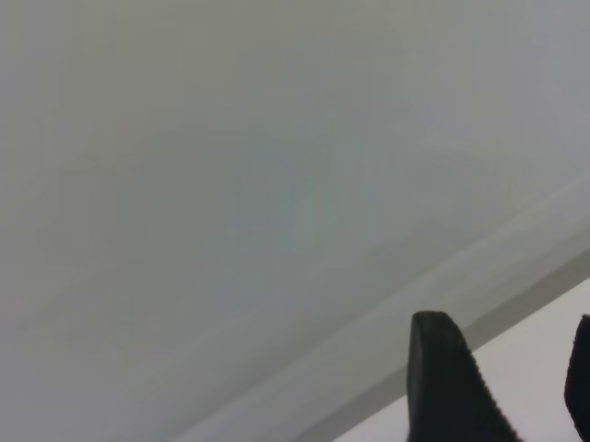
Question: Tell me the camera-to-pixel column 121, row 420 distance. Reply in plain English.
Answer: The camera is separated from pixel column 121, row 420 by 43cm.

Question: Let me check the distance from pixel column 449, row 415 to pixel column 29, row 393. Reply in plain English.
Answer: The straight-line distance between pixel column 449, row 415 and pixel column 29, row 393 is 38cm.

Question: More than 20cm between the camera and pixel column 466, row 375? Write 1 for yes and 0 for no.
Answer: 0

